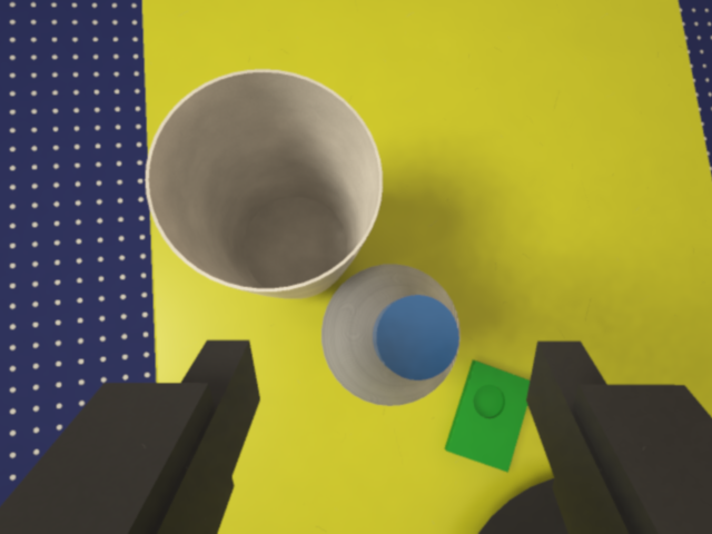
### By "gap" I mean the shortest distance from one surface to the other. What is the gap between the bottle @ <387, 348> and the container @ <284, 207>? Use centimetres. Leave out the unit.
0.5

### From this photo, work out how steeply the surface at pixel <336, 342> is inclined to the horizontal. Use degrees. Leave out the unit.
62

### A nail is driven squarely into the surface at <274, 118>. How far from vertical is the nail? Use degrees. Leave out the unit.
88

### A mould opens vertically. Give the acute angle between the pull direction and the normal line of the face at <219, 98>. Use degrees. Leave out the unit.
89

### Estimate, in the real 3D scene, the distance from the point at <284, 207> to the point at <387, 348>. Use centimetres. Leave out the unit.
23.8

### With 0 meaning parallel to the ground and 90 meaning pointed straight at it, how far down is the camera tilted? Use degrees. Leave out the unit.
82

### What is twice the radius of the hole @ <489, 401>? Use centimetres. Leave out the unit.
2.7

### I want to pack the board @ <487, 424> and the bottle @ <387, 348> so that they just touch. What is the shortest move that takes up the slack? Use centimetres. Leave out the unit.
5.8

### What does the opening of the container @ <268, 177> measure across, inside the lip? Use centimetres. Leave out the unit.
9.7

